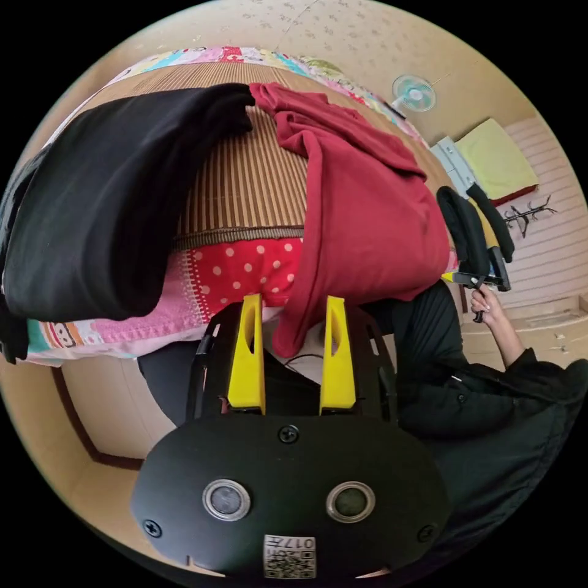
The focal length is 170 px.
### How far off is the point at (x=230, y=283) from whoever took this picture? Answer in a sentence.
In camera coordinates, the point at (x=230, y=283) has a depth of 5.8 in.

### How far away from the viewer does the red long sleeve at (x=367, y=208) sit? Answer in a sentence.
The photo places the red long sleeve at (x=367, y=208) at a depth of 7.9 in.

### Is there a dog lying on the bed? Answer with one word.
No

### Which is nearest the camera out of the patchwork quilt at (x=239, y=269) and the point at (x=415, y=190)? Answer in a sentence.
In the comparison between the patchwork quilt at (x=239, y=269) and the point at (x=415, y=190), the closer to the camera is the patchwork quilt at (x=239, y=269).

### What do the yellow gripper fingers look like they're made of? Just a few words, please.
Yellow plastic

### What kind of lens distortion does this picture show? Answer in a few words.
Circular fisheye distortion

